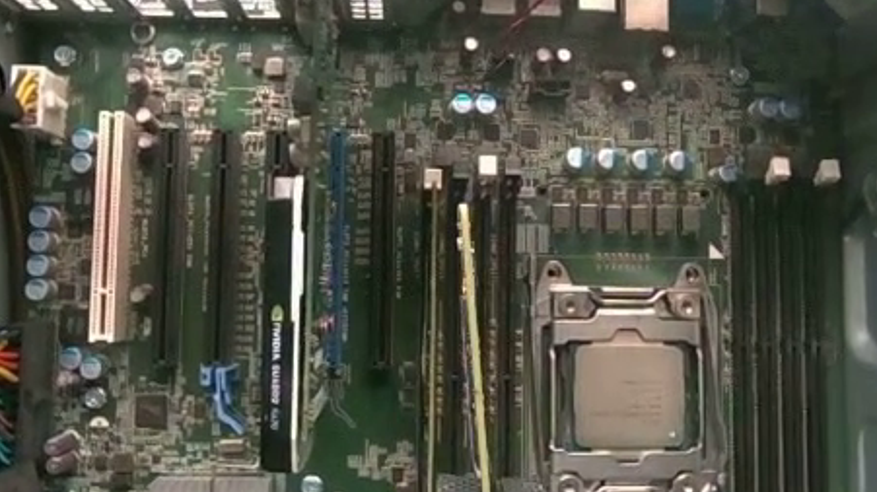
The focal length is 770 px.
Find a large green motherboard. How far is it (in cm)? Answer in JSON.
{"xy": [592, 148], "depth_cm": 31.0}
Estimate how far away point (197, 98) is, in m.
0.303
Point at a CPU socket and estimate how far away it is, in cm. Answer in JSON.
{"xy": [627, 356], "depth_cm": 29.8}
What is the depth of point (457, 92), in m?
0.309
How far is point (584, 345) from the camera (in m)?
0.298
